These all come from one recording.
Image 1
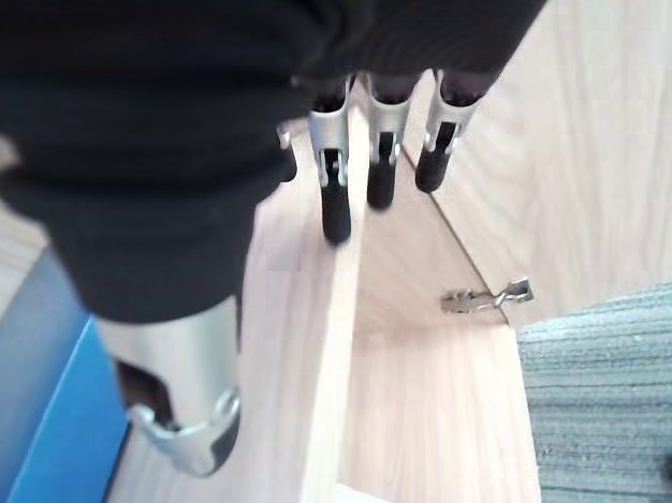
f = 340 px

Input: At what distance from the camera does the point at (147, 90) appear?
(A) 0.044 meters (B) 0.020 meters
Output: (A)
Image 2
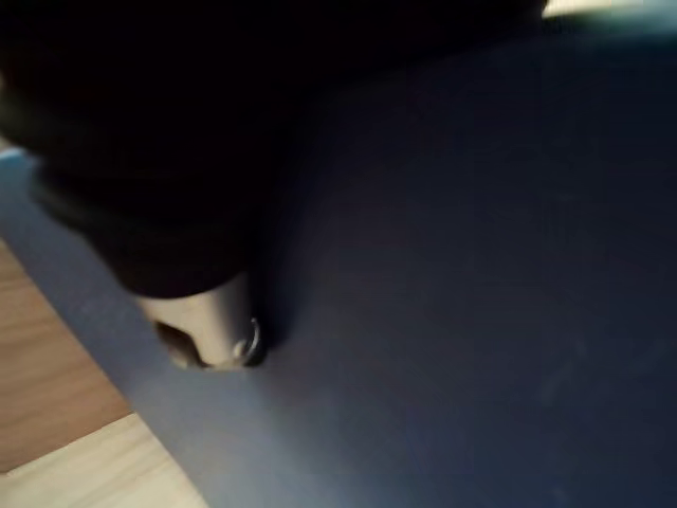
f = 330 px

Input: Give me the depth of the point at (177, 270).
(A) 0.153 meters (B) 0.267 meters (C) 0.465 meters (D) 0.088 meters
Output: (D)
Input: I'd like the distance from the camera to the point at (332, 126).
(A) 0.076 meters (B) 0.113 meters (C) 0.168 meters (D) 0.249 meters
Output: (A)
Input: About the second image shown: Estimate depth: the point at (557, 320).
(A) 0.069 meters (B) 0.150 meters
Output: (A)
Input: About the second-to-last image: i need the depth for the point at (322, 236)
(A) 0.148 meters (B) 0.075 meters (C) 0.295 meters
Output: (A)
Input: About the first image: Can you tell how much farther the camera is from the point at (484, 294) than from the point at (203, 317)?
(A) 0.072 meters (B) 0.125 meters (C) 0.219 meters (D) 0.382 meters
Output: (D)
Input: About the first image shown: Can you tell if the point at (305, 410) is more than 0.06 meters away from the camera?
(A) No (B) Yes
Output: (B)
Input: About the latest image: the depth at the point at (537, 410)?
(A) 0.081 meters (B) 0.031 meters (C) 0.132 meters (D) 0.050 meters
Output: (A)
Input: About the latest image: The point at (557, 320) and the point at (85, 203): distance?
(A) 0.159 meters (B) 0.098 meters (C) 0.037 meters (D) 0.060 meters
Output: (B)
